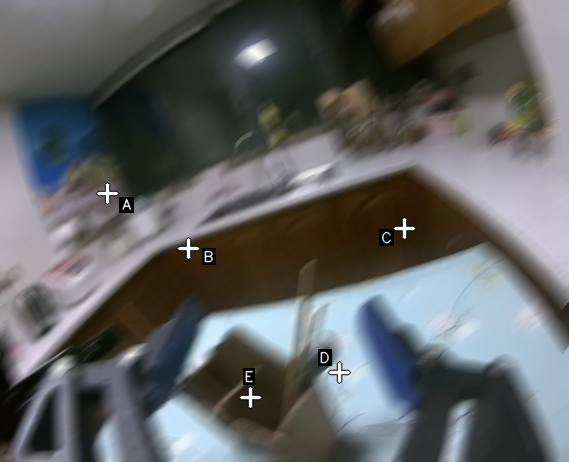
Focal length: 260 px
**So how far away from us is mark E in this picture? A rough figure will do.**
It's about 226 mm away.

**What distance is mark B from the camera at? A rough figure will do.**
Around 1390 mm.

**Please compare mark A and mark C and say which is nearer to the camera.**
Looks like mark C.

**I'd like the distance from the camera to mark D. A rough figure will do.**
Mark D sits about 340 mm away.

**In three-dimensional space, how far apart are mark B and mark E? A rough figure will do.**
That's roughly 1267 mm.

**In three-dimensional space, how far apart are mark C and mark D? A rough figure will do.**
It comes to 964 mm.

